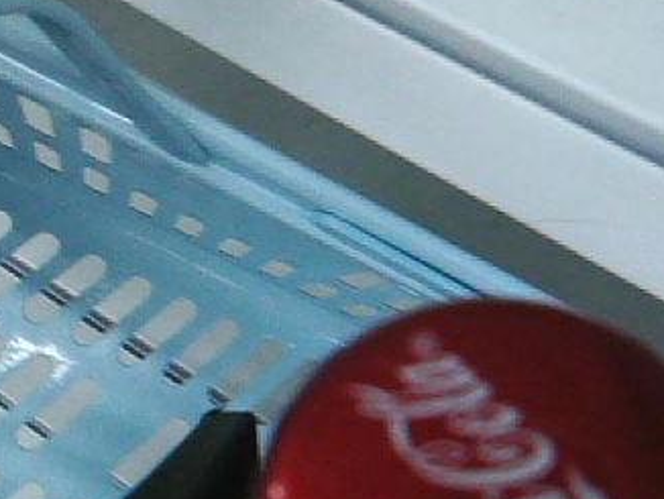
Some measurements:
Please give distance of point x=294, y=467 from point x=652, y=265. Measure in cm. Use a full sentence.
The vector from point x=294, y=467 to point x=652, y=265 has a length of 15.8 centimetres.
Point x=652, y=265 farther than point x=495, y=377 by, in cm? Use a full sentence.
Along the optical axis, point x=652, y=265 is offset behind point x=495, y=377 by 13.7 centimetres.
How far back from the lens is point x=271, y=74, in cm? Use a full sentence.
The camera's distance to point x=271, y=74 comes out to 26.0 centimetres.
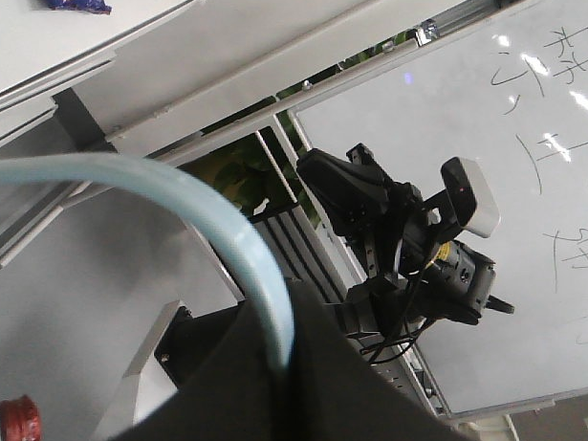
Please give distance of the whiteboard at x=521, y=179 from point x=278, y=64. Measure in cm. Use a full sentence.
The vector from the whiteboard at x=521, y=179 to point x=278, y=64 has a length of 69.4 centimetres.
Point x=248, y=181 farther than point x=512, y=199 by, in cm? Use a full sentence.
Along the optical axis, point x=248, y=181 is offset behind point x=512, y=199 by 73.1 centimetres.
How far back from the lens is the whiteboard at x=521, y=179, in cm? Use a full sentence.
The camera's distance to the whiteboard at x=521, y=179 comes out to 111.5 centimetres.
